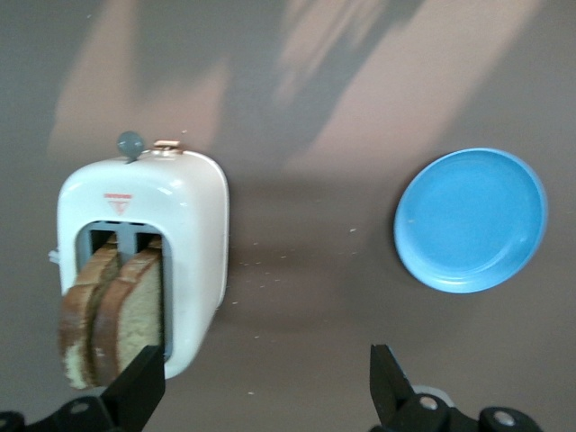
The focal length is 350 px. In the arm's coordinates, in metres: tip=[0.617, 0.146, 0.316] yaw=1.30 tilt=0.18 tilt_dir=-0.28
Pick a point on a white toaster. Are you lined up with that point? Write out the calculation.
White toaster: at (168, 193)
Where the gripper would land: (283, 203)
Error right in the picture ≈ -0.096 m
Error up in the picture ≈ 0.047 m
Picture right, in the arm's axes = (cos(yaw), sin(yaw)) = (cos(1.30), sin(1.30)) = (0.267, 0.964)
Picture up, in the arm's axes = (-sin(yaw), cos(yaw)) = (-0.964, 0.267)
Move = error right · picture right + error up · picture up = -0.096 · (0.267, 0.964) + 0.047 · (-0.964, 0.267) = (-0.071, -0.080) m
Goal = tip + move = (0.617, 0.146) + (-0.071, -0.080) = (0.546, 0.066) m
Length of the move = √((-0.071)² + (-0.080)²) = 0.107 m
Lined up (within 0.02 m)? 0.107 ≥ 0.02, so no
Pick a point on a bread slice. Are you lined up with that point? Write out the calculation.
Bread slice: at (81, 301)
Where the gripper would land: (283, 203)
Error right in the picture ≈ -0.150 m
Error up in the picture ≈ -0.024 m
Picture right, in the arm's axes = (cos(yaw), sin(yaw)) = (cos(1.30), sin(1.30)) = (0.267, 0.964)
Picture up, in the arm's axes = (-sin(yaw), cos(yaw)) = (-0.964, 0.267)
Move = error right · picture right + error up · picture up = -0.150 · (0.267, 0.964) + (-0.024) · (-0.964, 0.267) = (-0.017, -0.151) m
Goal = tip + move = (0.617, 0.146) + (-0.017, -0.151) = (0.600, -0.005) m
Length of the move = √((-0.017)² + (-0.151)²) = 0.152 m
Lined up (within 0.02 m)? 0.152 ≥ 0.02, so no
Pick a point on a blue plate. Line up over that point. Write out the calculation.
Blue plate: at (471, 220)
Where the gripper would land: (283, 203)
Error right in the picture ≈ 0.256 m
Error up in the picture ≈ -0.026 m
Picture right, in the arm's axes = (cos(yaw), sin(yaw)) = (cos(1.30), sin(1.30)) = (0.267, 0.964)
Picture up, in the arm's axes = (-sin(yaw), cos(yaw)) = (-0.964, 0.267)
Move = error right · picture right + error up · picture up = 0.256 · (0.267, 0.964) + (-0.026) · (-0.964, 0.267) = (0.093, 0.240) m
Goal = tip + move = (0.617, 0.146) + (0.093, 0.240) = (0.710, 0.386) m
Length of the move = √(0.093² + 0.240²) = 0.257 m
Already lined up (within 0.02 m)? 0.257 ≥ 0.02, so no
